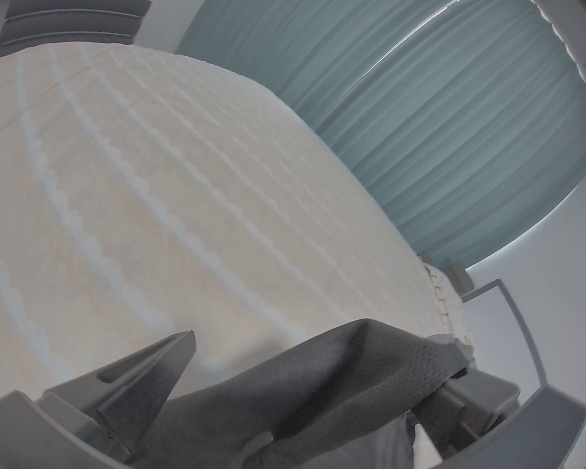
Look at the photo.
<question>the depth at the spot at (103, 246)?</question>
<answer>11.1 centimetres.</answer>
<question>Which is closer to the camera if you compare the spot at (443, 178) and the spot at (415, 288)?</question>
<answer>The spot at (415, 288).</answer>
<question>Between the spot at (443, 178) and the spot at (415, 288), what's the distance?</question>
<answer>94.3 centimetres.</answer>
